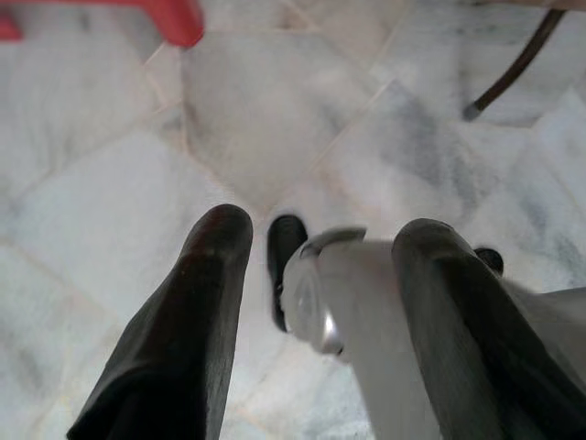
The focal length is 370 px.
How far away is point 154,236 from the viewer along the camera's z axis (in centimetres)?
62.0

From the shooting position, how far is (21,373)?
60.8 cm

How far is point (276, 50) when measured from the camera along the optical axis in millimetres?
632

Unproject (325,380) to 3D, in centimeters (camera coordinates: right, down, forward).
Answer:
(5.1, 27.2, 64.4)

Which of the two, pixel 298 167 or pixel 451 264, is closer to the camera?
pixel 451 264

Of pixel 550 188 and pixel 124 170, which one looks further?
pixel 550 188

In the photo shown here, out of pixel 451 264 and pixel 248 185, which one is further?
pixel 248 185

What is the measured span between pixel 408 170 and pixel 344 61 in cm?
21.8

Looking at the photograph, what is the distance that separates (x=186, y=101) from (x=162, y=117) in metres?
0.048

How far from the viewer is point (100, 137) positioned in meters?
0.610

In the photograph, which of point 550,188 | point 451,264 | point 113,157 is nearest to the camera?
point 451,264

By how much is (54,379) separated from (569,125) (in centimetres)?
100.2

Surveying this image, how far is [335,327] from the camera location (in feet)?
0.685

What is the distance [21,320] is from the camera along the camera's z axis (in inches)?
23.85

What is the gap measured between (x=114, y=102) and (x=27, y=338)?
1.348 ft

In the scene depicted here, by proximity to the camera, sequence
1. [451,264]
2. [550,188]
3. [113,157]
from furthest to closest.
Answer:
[550,188]
[113,157]
[451,264]

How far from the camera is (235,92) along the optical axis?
62.7 centimetres

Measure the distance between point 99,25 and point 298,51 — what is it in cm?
32.7

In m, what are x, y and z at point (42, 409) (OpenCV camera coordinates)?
(-0.415, 0.304, 0.612)

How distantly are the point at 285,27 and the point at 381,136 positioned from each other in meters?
0.248

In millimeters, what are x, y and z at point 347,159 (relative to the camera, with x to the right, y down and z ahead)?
(89, -110, 647)

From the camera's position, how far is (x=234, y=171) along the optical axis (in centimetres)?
63.0

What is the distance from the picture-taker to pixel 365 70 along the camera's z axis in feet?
2.122
